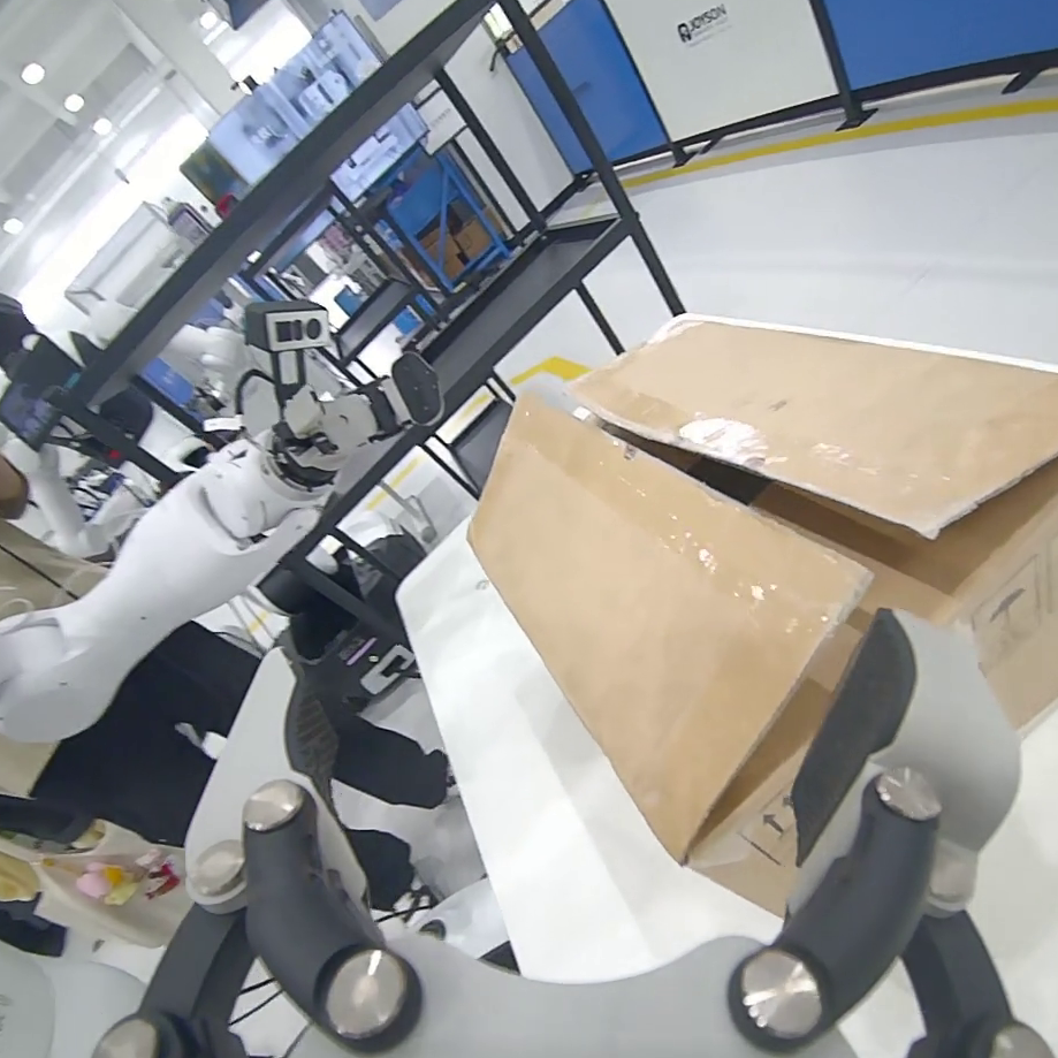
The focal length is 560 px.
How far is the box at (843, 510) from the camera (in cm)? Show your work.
Real size ≈ 23.7 cm
Edges: (577, 710), (1034, 369)
Size in pixels = √((1034 − 577)² + (710 − 369)²) = 570 px
Distance = focal length × real size ÷ size in pixels = 560 × 23.7 ÷ 570 = 23.3 cm
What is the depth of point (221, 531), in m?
0.554
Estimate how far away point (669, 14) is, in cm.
252.8
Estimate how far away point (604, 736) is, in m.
0.241
